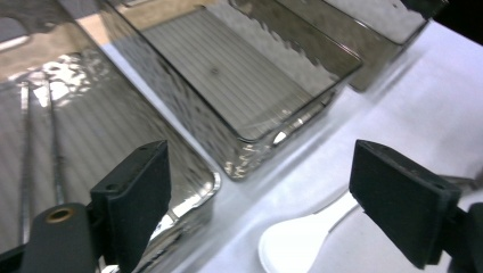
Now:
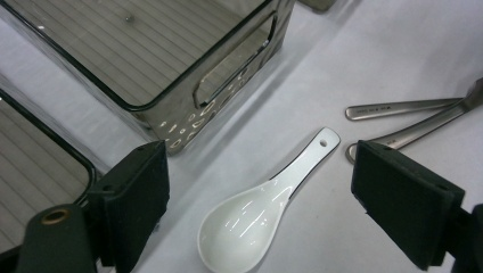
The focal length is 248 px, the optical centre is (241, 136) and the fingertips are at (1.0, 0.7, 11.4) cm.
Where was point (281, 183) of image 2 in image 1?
[322, 218]
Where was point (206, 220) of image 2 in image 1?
[262, 237]
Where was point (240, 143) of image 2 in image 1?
[291, 182]
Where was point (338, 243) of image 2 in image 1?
out of view
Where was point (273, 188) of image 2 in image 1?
[316, 221]
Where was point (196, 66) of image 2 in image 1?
[289, 118]
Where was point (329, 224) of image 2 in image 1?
[358, 260]
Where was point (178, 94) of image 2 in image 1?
[270, 136]
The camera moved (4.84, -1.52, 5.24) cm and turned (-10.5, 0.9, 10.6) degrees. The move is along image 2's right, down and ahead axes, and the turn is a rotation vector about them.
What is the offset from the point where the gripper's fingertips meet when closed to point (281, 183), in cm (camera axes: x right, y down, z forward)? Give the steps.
Same point in image 1: (322, 218)
Lens distortion: small
Corrected for the turn = (322, 218) rotated by (10.5, -0.9, -10.6) degrees = (324, 155)
Shift in x = 324 - 281 = 43 px
Pixels from centre = 324 - 241 = 83 px
Depth = (focal length * move right - pixels from centre * move ahead) / shift = (248 * 4.84 - 83 * 5.24) / 43 = (1200.32 - 434.92) / 43 = 765.4 / 43 = 17.8 cm
Right of the camera = (x - centre x) * depth / focal length = (281 - 241) * 17.8 / 248 = 2.9 cm
Down from the camera = (y - centre y) * depth / focal length = (183 - 136) * 17.8 / 248 = 3.4 cm
From the fingertips = (right, down, depth) - fingertips = (2.9, 3.4, 17.8) - (1.0, 0.7, 11.4) = (1.9, 2.7, 6.4) cm
Would the fingertips close on that exact spot? no
